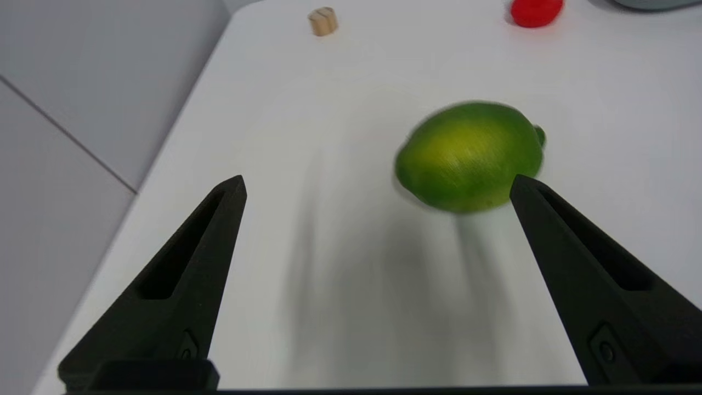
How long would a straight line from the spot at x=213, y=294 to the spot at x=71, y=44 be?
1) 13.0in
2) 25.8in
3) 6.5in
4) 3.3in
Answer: 1
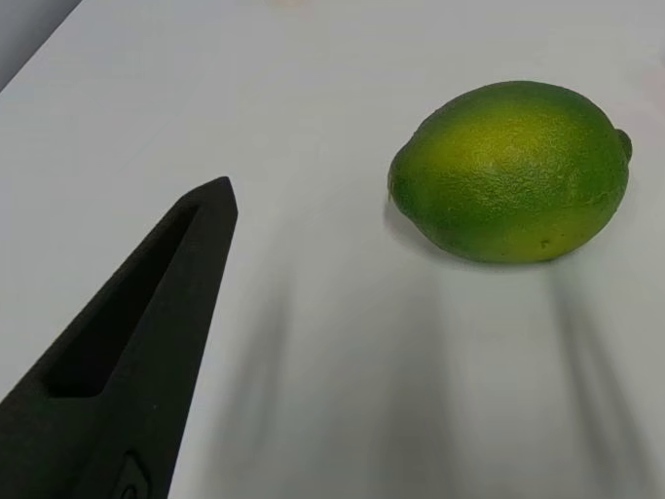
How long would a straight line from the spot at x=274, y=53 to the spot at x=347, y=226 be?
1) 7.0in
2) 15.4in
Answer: 1
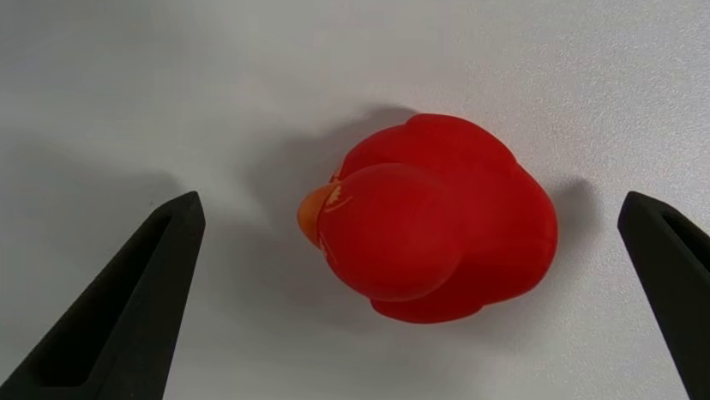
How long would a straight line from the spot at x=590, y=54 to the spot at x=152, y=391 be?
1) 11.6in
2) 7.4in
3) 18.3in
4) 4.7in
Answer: 4
